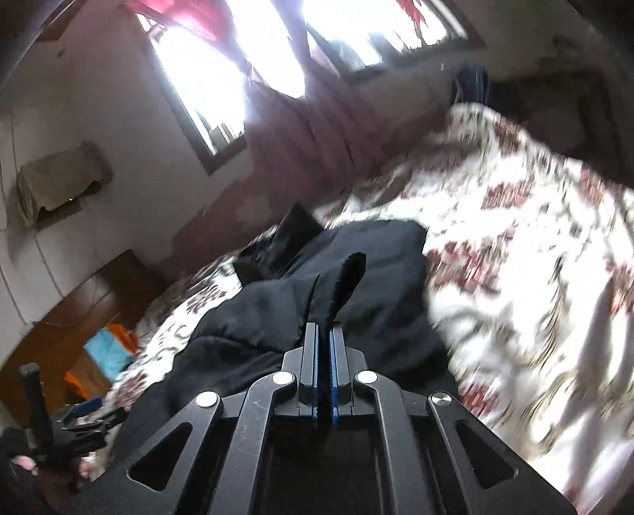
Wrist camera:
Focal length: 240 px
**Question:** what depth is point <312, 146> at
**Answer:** Around 104.4 cm.

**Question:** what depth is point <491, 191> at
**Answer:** Around 43.1 cm.

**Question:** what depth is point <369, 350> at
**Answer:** Around 14.7 cm.

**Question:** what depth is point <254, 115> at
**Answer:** Around 101.4 cm.

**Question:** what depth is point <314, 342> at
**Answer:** Around 10.3 cm.

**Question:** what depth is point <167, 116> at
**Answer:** Around 106.2 cm.

